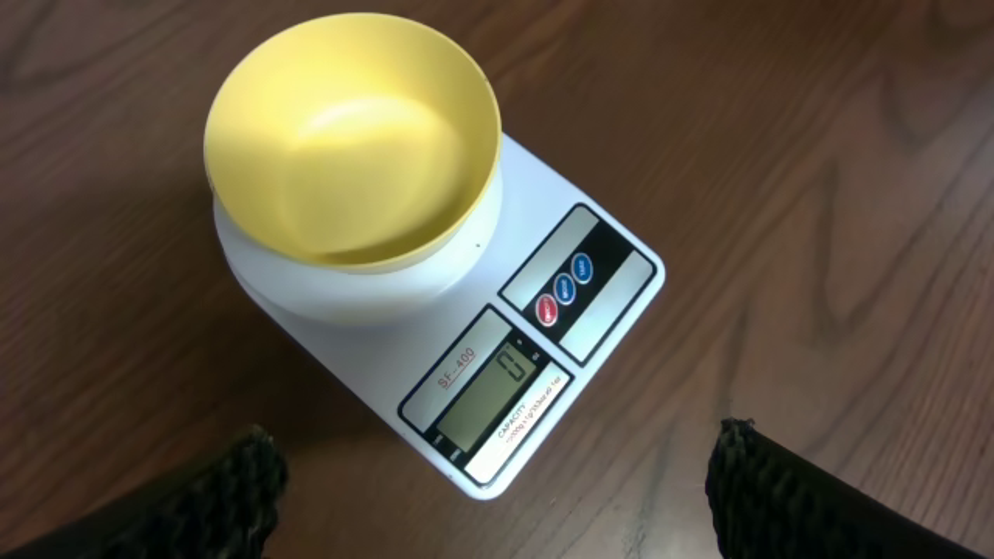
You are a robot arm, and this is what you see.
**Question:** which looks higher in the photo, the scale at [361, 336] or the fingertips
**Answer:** The scale at [361, 336]

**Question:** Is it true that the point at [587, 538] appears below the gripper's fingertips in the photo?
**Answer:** Yes

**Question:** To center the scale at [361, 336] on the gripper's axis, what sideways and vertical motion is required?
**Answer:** Left 6.6 cm, down 5.6 cm

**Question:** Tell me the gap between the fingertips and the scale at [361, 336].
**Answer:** Around 15.8 cm

